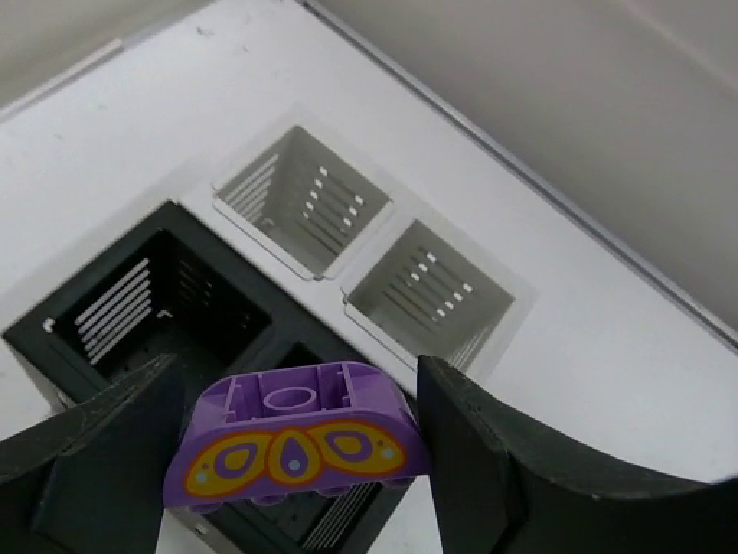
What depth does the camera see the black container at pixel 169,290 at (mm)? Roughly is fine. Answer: 353
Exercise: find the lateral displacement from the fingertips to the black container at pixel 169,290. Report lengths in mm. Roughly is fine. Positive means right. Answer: -88
